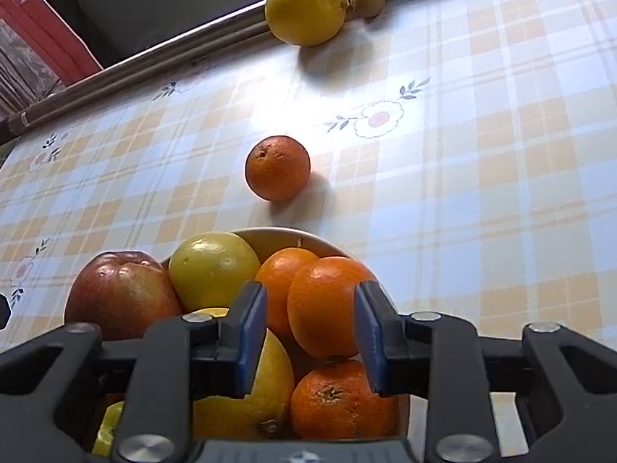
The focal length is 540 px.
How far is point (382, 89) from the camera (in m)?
0.339
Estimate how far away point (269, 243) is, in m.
0.258
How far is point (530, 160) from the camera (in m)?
0.244
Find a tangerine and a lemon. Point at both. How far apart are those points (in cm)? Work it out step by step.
Tangerine: at (321, 295), depth ≈ 18.9 cm
Lemon: at (305, 7), depth ≈ 38.4 cm
Difference in the image plane ≈ 15.9 cm
Depth difference = 38.4 - 18.9 = 19.5 cm
Distance = √(difference in the image plane² + depth difference²) = √(15.9² + 19.5²) = 25.2 cm
